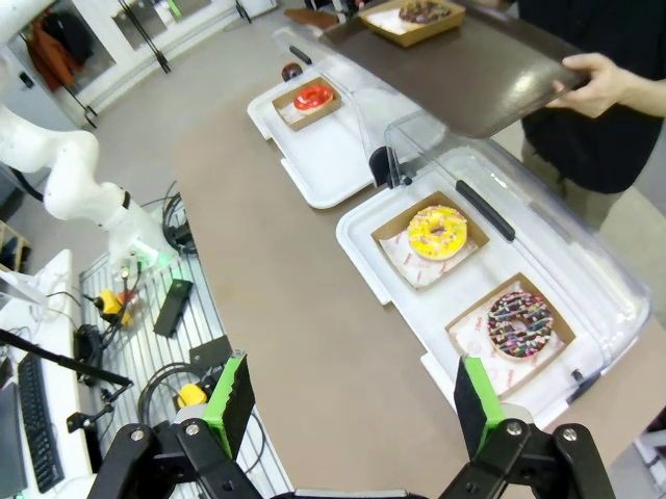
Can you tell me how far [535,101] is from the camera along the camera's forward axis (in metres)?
0.395

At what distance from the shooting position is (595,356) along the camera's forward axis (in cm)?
42.6

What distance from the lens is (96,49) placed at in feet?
9.519

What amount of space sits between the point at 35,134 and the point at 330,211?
667 mm

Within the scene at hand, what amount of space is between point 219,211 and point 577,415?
0.762 meters

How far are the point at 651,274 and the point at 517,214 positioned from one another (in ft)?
4.100

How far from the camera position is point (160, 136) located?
261.4 cm

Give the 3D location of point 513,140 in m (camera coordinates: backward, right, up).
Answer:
(-1.706, 0.909, 0.589)

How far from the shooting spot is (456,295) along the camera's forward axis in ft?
1.759

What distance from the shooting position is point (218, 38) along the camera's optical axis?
10.790 ft

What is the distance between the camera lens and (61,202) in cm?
66.2

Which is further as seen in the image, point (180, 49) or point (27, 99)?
point (180, 49)

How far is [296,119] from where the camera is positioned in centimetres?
85.2

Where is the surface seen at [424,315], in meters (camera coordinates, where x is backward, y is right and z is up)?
(-0.537, 0.132, -0.085)

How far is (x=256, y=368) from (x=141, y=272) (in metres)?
0.531

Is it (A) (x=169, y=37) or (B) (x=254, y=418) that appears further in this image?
(A) (x=169, y=37)

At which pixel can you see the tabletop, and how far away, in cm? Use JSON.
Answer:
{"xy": [282, 296], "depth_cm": 64.0}

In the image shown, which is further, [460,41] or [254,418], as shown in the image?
[254,418]
